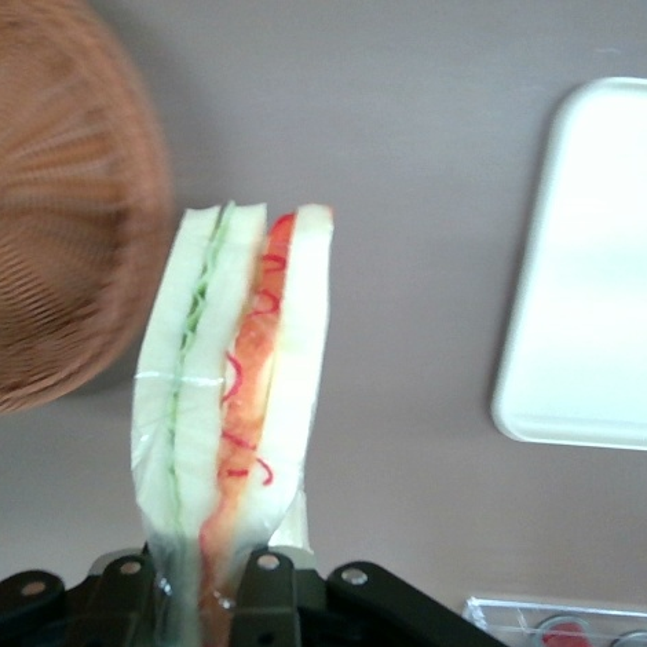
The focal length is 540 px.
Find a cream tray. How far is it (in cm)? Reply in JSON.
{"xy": [629, 262], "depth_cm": 38.9}
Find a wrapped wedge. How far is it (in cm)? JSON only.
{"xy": [237, 386], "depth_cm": 14.0}
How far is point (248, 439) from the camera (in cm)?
13.4
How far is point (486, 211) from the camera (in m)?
0.382
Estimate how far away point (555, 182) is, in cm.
37.2
